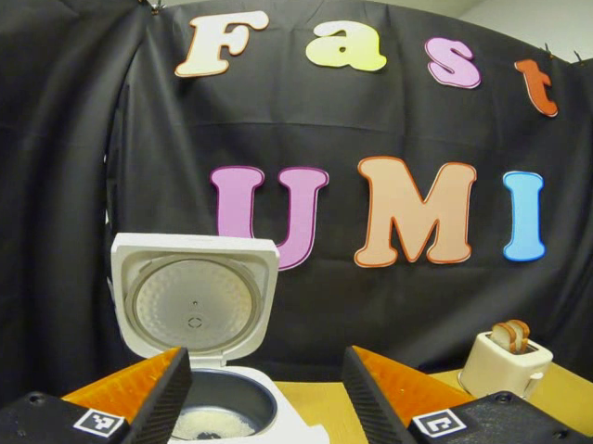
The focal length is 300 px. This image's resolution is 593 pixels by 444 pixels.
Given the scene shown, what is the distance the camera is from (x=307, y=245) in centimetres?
74.9

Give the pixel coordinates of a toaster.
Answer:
(505, 363)

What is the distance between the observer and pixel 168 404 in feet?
0.311

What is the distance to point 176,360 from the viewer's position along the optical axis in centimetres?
12.4

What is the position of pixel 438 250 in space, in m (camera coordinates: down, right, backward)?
(0.086, 0.377, -0.721)

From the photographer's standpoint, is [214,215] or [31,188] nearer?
[31,188]

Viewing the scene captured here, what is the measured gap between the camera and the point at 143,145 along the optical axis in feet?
2.355

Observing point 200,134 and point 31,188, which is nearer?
point 31,188

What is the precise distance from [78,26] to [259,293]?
835 mm

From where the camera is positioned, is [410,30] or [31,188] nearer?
[31,188]

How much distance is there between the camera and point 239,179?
76.1cm

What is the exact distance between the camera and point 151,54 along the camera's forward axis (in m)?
0.736

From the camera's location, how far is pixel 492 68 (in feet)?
2.286

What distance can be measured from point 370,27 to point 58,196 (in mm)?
1026

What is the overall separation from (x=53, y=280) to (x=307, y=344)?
2.233 feet

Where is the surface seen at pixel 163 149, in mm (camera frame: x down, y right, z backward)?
(-233, -370, -752)

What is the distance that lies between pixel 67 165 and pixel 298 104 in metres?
0.619

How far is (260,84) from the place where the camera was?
747 millimetres
